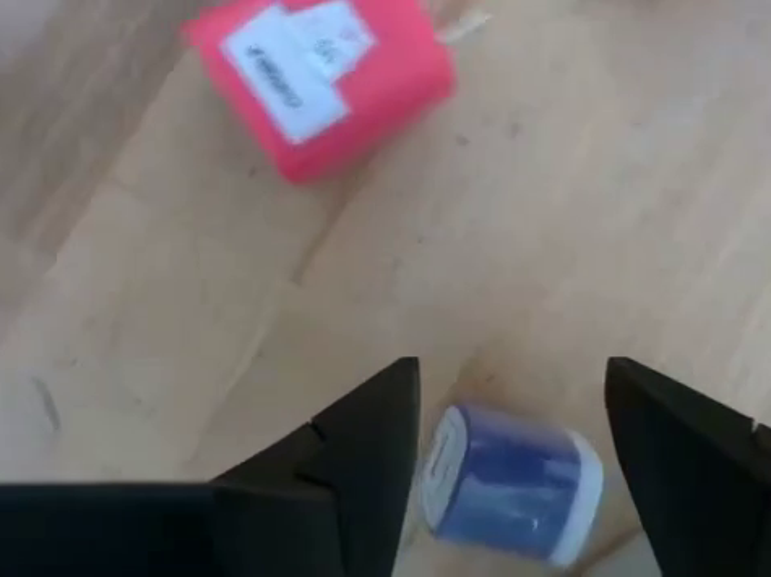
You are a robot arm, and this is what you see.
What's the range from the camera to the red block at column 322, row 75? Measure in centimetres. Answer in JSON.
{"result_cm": 8.6}

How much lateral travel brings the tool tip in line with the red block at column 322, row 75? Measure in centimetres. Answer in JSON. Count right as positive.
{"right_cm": -3.3}

